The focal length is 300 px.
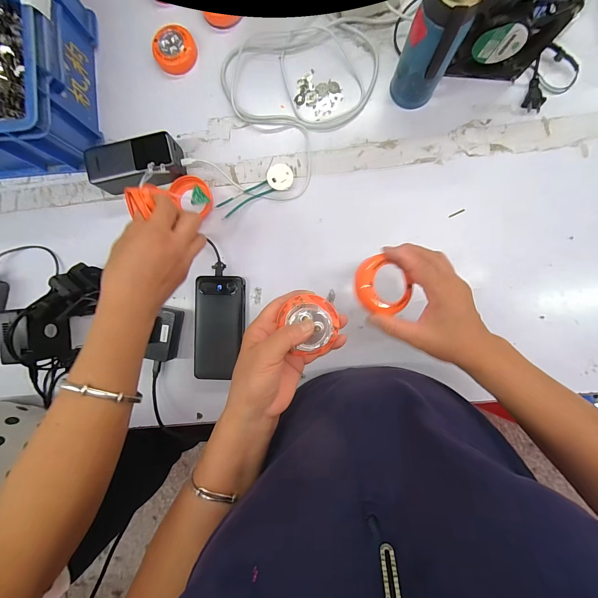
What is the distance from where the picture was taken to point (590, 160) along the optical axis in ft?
1.439

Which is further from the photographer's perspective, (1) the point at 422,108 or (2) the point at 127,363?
(1) the point at 422,108

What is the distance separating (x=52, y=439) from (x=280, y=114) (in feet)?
1.619

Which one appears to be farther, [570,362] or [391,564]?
[570,362]

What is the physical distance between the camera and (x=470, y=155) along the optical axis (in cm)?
45.0

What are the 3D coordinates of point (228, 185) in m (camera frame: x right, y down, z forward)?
(-0.113, -0.180, 0.471)

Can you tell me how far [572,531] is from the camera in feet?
0.513

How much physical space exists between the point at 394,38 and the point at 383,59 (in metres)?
0.033

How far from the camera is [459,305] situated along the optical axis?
0.949 feet

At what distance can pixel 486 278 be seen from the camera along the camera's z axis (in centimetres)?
45.2

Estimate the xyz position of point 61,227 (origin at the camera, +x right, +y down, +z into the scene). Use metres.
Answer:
(-0.396, -0.119, 0.493)

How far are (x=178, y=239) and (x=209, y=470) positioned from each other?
0.751ft

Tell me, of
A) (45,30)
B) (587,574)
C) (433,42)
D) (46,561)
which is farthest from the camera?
(45,30)

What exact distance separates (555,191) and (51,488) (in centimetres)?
68.5

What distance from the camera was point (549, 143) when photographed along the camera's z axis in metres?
0.446

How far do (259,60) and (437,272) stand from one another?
441 millimetres

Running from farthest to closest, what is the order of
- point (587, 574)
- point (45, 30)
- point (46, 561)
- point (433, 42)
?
point (45, 30) > point (433, 42) > point (46, 561) > point (587, 574)

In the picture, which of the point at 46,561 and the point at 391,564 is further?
the point at 46,561

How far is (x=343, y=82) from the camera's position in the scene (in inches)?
18.23

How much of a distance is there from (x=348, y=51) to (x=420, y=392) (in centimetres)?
50.8

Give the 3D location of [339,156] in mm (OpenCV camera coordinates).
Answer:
(63, -222, 462)

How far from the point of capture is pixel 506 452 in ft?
0.927

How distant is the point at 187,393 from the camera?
0.497 m
